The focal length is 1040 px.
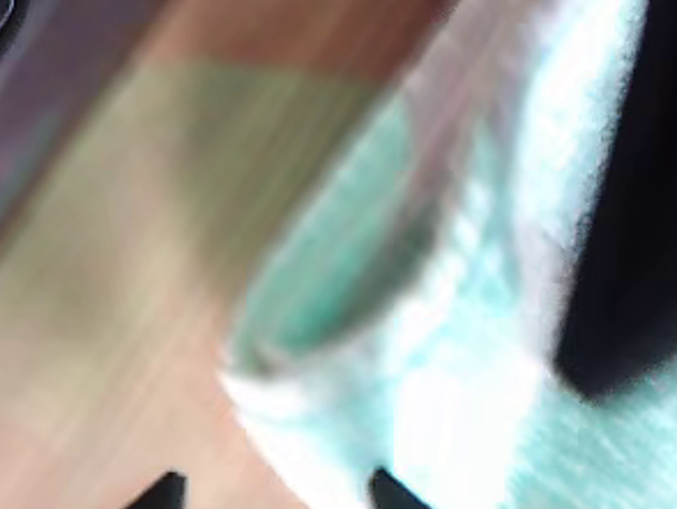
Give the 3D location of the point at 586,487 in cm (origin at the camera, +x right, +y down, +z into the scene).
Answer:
(3.8, 3.6, 16.5)

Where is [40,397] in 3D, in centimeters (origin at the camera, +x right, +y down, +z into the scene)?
(-4.1, 1.9, 13.9)

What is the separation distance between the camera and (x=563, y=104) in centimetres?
14.6

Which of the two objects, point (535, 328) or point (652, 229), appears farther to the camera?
point (535, 328)

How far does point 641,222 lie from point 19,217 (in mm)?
78

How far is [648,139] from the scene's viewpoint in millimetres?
119

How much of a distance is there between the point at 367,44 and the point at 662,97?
0.172 ft

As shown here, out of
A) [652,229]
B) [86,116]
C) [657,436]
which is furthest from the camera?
[657,436]

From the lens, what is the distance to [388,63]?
0.159 meters

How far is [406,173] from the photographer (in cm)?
14.6

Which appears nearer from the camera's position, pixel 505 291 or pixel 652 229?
pixel 652 229

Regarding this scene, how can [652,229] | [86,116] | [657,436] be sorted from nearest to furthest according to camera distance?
[652,229]
[86,116]
[657,436]

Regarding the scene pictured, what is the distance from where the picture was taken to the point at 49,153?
0.453 feet

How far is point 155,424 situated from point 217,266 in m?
0.024

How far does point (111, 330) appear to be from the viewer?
0.143 metres

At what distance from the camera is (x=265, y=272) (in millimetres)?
151

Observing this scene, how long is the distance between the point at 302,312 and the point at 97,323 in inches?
1.12

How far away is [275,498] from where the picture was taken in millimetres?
155

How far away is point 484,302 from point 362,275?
0.060 ft

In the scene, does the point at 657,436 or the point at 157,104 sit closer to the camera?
the point at 157,104

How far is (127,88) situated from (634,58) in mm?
66

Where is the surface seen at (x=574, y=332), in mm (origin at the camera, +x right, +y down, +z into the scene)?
(28, 9, 126)

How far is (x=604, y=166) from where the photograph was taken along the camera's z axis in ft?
0.403
